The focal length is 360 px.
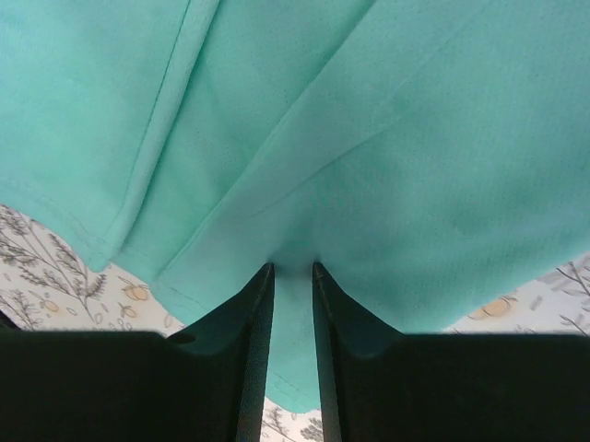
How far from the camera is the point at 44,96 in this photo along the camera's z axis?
12.9 centimetres

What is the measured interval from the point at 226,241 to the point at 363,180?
63 mm

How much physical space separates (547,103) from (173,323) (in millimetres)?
187

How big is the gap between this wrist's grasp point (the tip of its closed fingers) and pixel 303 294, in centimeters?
1.4

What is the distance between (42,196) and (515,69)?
183mm

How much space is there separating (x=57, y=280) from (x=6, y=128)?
90 mm

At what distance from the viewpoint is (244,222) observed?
0.144 metres

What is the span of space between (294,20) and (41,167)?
4.69 inches

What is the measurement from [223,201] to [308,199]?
1.32 inches

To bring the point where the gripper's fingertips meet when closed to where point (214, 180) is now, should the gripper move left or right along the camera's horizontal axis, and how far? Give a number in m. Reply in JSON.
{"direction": "left", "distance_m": 0.029}

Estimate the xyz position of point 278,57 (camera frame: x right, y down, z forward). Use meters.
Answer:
(-0.005, -0.051, 0.109)

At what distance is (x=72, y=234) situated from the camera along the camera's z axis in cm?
16.5

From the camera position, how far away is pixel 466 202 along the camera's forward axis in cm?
11.9

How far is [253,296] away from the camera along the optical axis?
104 millimetres

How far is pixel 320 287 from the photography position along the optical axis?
11.6 centimetres

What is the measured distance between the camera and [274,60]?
0.110 meters

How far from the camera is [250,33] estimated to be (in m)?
0.107

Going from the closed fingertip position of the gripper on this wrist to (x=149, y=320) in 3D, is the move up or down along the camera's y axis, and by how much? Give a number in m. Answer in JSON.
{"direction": "down", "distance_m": 0.034}

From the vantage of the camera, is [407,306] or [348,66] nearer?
[348,66]

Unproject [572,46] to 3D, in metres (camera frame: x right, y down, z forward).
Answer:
(0.072, -0.046, 0.093)

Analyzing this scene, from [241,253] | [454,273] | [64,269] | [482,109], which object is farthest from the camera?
[64,269]

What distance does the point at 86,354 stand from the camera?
33 millimetres

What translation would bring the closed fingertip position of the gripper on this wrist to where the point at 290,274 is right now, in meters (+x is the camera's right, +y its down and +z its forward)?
(-0.001, 0.002, 0.004)

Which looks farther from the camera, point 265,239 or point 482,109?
point 265,239

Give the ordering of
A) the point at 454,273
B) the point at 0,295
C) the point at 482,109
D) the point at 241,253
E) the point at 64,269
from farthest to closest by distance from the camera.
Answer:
1. the point at 0,295
2. the point at 64,269
3. the point at 241,253
4. the point at 454,273
5. the point at 482,109

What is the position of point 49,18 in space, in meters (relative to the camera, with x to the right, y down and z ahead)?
(-0.078, -0.066, 0.114)

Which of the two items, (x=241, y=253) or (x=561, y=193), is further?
(x=241, y=253)
